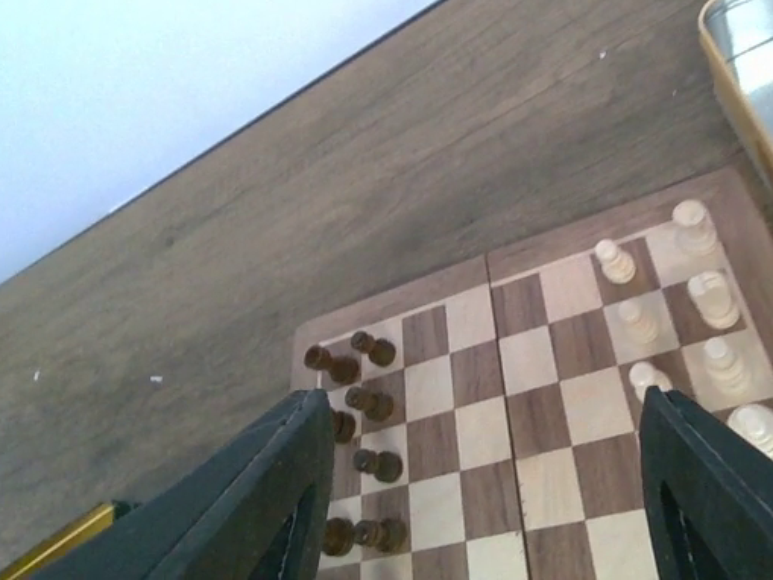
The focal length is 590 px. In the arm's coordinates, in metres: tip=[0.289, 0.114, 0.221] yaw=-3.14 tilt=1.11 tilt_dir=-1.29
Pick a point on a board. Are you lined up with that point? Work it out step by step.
Board: pixel (511, 428)
Going straight down, the gripper lands at: (721, 545)
Gap right in the image ≈ -0.083 m
Gap up in the image ≈ 0.051 m
Image right, in the arm's axes = (cos(yaw), sin(yaw)) = (cos(-3.14), sin(-3.14)) = (-1.000, -0.002)
Image up, in the arm's axes = (-sin(yaw), cos(yaw)) = (0.002, -1.000)
Move = gap right × image right + gap up × image up = -0.083 × (-1.000, -0.002) + 0.051 × (0.002, -1.000) = (0.083, -0.051) m
New position = tip + move = (0.289, 0.114) + (0.083, -0.051) = (0.372, 0.063) m
Distance to move = √(0.083² + (-0.051)²) = 0.097 m
Lined up (within 0.02 m)? 0.097 ≥ 0.02, so no
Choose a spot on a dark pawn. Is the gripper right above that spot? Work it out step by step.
Dark pawn: pixel (378, 351)
Going straight down, the gripper lands at: (721, 545)
Gap right in the image ≈ -0.159 m
Gap up in the image ≈ 0.099 m
Image right, in the arm's axes = (cos(yaw), sin(yaw)) = (cos(-3.14), sin(-3.14)) = (-1.000, -0.002)
Image up, in the arm's axes = (-sin(yaw), cos(yaw)) = (0.002, -1.000)
Move = gap right × image right + gap up × image up = -0.159 × (-1.000, -0.002) + 0.099 × (0.002, -1.000) = (0.159, -0.099) m
New position = tip + move = (0.289, 0.114) + (0.159, -0.099) = (0.448, 0.015) m
Distance to move = √(0.159² + (-0.099)²) = 0.187 m
Lined up (within 0.02 m)? 0.187 ≥ 0.02, so no
